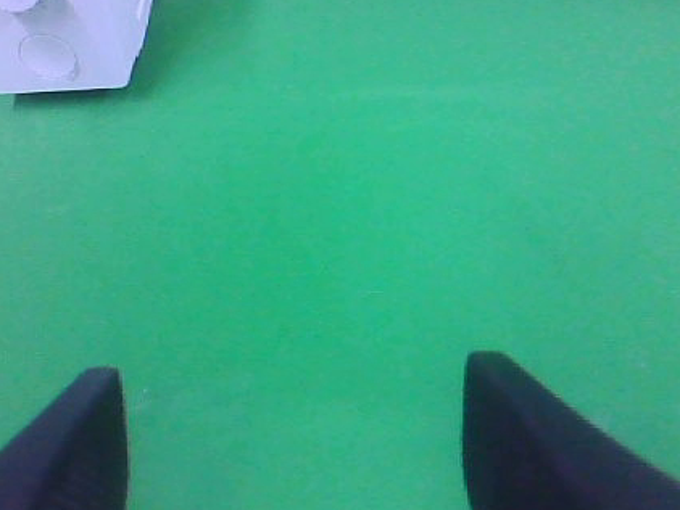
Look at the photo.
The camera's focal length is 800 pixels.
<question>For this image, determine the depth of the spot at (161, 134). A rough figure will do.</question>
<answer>20 in</answer>
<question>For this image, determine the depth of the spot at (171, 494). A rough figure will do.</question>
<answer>15 in</answer>
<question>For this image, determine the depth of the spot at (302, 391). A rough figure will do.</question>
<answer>16 in</answer>
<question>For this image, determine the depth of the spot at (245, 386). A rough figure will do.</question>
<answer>16 in</answer>
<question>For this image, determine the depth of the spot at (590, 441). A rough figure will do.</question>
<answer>4 in</answer>
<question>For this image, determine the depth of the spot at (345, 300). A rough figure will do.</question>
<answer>17 in</answer>
